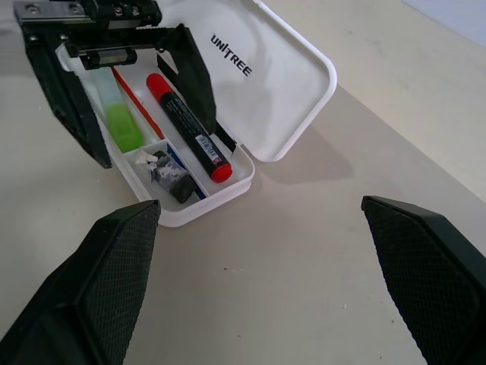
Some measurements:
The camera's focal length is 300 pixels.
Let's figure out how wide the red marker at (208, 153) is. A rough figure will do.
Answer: 17 mm
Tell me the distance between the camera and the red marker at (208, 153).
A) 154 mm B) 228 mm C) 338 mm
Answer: B
